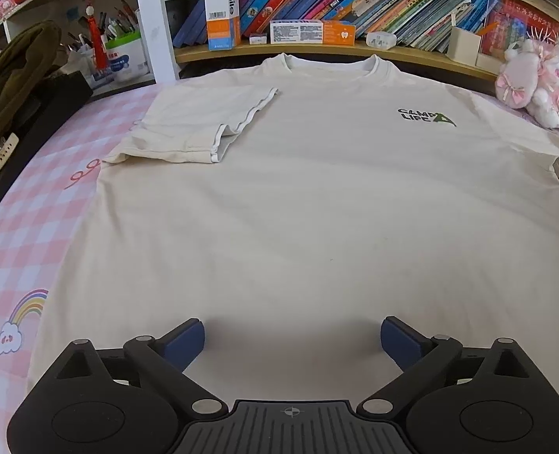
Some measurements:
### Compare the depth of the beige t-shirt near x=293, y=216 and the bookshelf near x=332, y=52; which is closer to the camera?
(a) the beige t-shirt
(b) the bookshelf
(a) the beige t-shirt

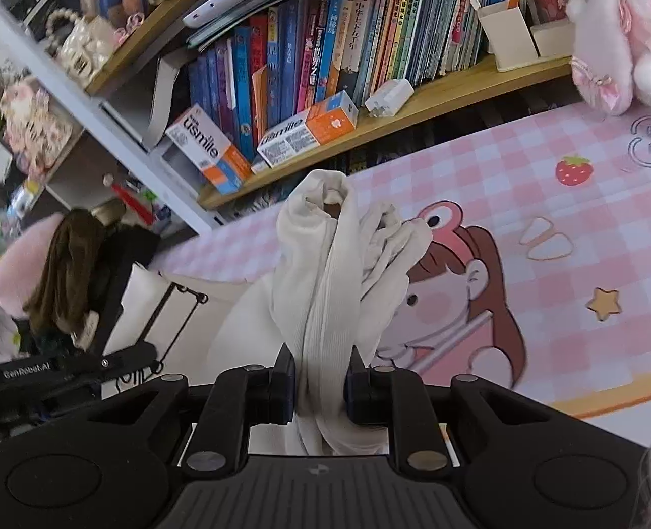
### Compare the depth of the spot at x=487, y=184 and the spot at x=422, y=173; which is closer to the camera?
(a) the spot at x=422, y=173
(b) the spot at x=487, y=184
(b) the spot at x=487, y=184

